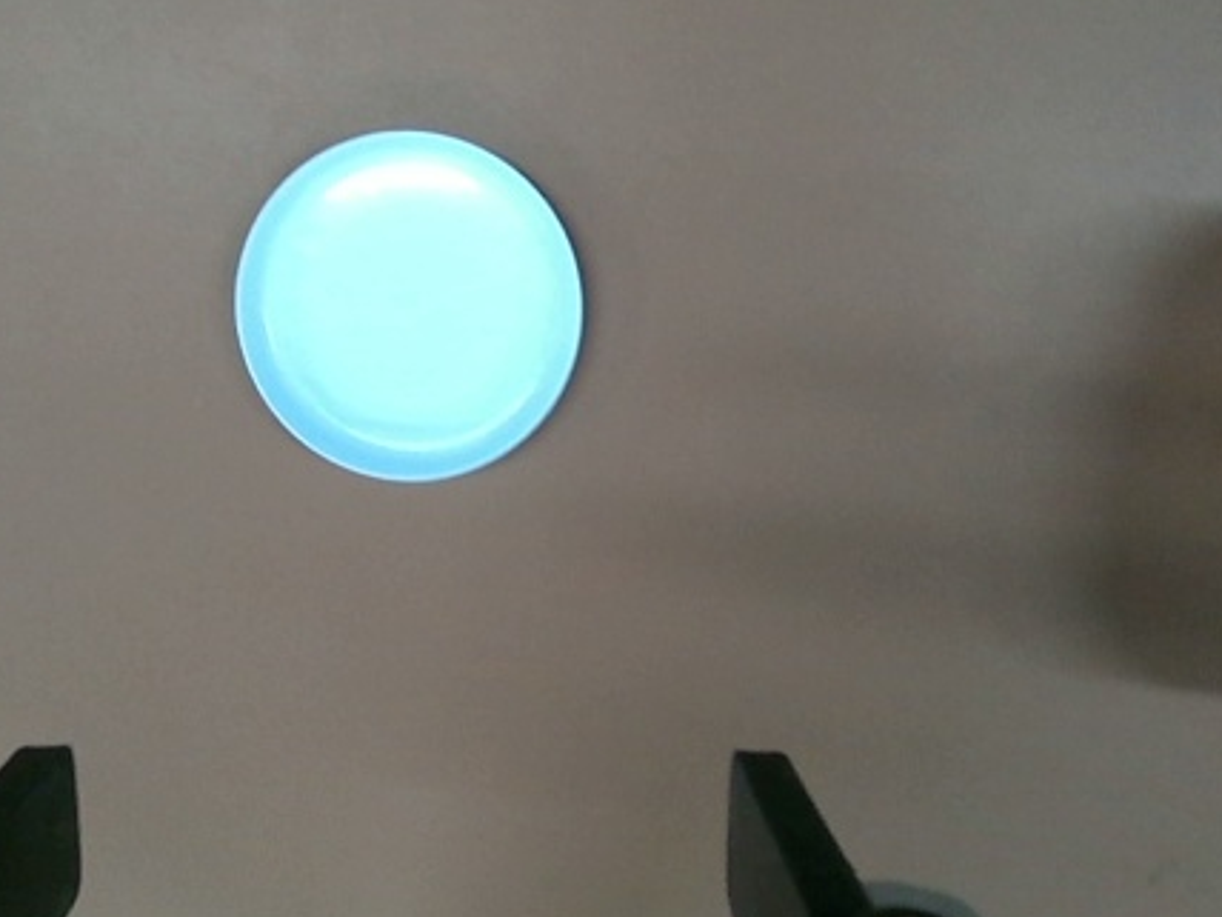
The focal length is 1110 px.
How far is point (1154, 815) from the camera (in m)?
0.609
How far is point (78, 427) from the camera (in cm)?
63.8
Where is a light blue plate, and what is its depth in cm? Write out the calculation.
Location: (409, 289)
Opposite edges: (409, 132), (409, 481)
Size in the image = 481 - 132 = 349 px
True size ≈ 18.6 cm
Depth = focal length · true size / size in the image = 1110 · 18.6 / 349 = 59.2 cm
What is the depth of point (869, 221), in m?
0.575
